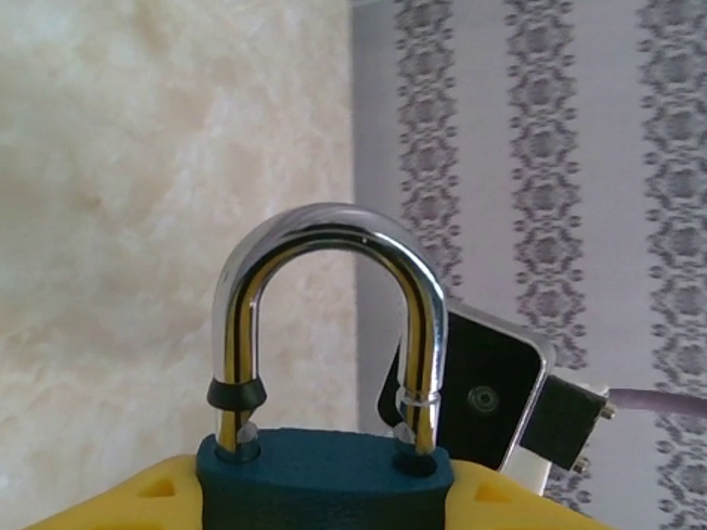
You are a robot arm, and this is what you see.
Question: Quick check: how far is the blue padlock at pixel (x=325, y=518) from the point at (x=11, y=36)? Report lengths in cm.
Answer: It's about 30.9 cm.

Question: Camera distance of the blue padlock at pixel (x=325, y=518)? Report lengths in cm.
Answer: The depth is 7.4 cm.

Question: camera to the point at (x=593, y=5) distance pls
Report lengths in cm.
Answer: Its depth is about 66.3 cm.

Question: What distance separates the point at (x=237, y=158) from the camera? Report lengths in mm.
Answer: 470 mm.

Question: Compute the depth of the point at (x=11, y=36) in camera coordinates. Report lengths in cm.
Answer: Its depth is about 28.6 cm.

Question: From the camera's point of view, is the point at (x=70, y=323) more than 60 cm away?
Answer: no

